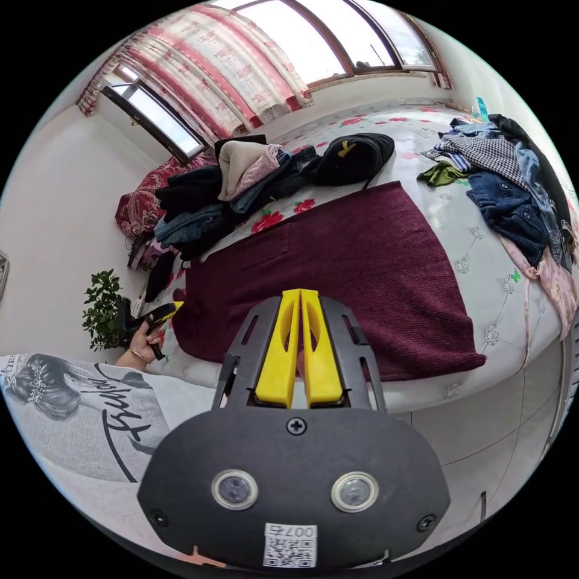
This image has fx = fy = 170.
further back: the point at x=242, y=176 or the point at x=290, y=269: point at x=242, y=176
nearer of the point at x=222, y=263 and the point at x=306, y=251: point at x=306, y=251
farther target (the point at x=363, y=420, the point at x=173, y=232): point at x=173, y=232
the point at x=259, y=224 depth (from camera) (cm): 61.7
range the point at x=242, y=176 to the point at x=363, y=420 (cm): 77.4
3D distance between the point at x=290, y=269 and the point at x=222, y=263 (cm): 30.7
